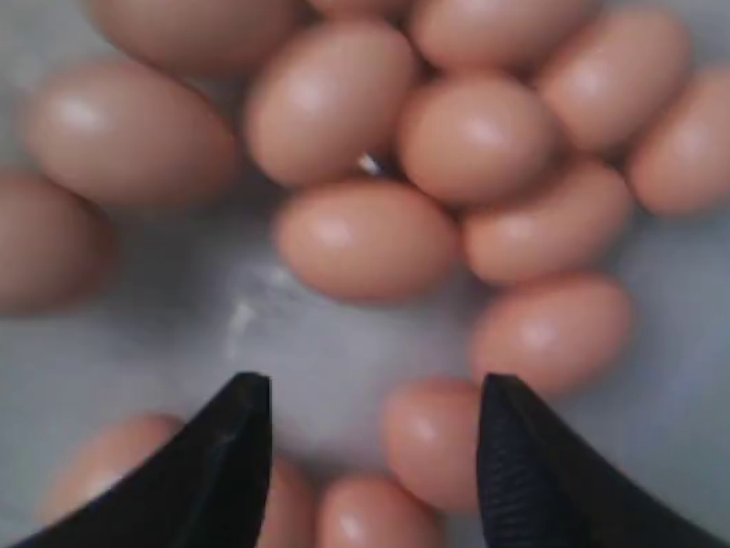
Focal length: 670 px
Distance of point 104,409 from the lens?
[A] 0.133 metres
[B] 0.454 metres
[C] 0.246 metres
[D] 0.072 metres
C
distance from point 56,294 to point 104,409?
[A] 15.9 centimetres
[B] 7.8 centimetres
B
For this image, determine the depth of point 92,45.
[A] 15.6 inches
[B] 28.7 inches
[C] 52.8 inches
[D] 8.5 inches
D
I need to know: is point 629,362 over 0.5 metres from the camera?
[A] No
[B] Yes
A
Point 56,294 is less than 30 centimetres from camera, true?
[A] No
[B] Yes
B
